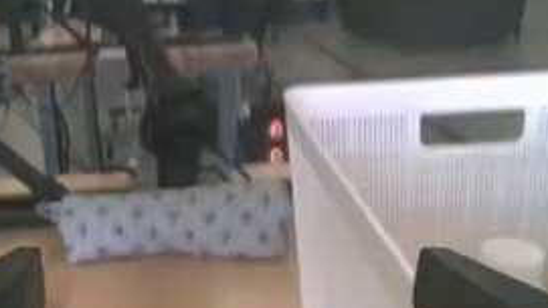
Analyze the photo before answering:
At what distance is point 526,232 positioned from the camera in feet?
1.83

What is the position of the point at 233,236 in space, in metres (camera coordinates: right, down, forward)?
(-0.045, 0.088, 0.703)

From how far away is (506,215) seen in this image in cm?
55.3

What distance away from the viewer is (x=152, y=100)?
728 mm

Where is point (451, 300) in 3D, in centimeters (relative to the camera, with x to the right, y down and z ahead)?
(2.6, 2.2, 10.1)

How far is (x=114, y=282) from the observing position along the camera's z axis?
0.65 m

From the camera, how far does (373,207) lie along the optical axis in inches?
21.16

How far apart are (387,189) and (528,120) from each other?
11.5cm

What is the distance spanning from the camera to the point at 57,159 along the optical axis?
773 mm

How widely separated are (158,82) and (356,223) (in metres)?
0.43

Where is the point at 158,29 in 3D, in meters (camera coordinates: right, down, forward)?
(-0.118, -0.125, 0.664)

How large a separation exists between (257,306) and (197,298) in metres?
0.06

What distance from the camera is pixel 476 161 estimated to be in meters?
0.54

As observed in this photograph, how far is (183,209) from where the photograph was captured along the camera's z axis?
2.279 feet

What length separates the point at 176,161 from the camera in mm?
757
